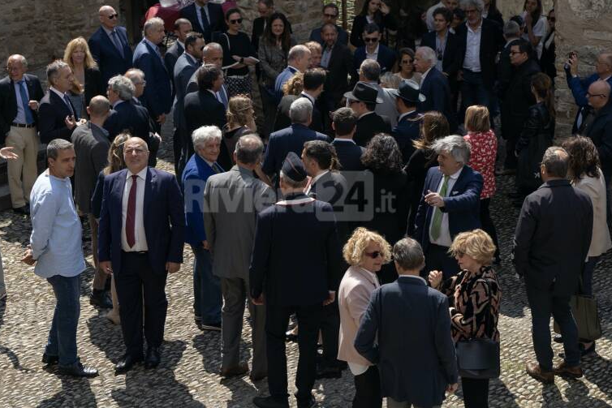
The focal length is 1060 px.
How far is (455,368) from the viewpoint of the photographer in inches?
233

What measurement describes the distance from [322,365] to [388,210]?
122 centimetres

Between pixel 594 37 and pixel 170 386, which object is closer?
pixel 170 386

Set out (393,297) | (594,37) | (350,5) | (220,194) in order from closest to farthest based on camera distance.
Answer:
(393,297) < (220,194) < (594,37) < (350,5)

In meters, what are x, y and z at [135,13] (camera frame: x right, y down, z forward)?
(-3.04, -3.41, 18.89)

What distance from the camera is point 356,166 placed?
7.86 m

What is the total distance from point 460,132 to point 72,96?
406cm

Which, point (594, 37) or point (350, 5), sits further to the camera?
point (350, 5)

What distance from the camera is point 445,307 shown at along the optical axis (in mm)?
5808

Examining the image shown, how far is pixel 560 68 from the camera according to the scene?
10.4 m

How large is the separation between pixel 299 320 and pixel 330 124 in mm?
4119

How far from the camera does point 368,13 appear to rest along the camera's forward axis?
521 inches

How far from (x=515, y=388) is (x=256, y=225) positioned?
2134 mm

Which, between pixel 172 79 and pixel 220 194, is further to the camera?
pixel 172 79

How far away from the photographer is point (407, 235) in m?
8.71

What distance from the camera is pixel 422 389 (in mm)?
5898

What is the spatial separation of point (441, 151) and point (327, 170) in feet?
2.71

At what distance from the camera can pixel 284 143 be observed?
8205 millimetres

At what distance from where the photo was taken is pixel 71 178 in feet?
34.5

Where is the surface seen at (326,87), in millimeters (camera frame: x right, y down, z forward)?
(212, -1199, 10858)

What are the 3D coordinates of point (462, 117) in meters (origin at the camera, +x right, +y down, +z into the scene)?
(1.84, -1.03, 12.52)

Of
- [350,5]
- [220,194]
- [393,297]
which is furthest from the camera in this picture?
[350,5]

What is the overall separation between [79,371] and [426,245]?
2661 millimetres
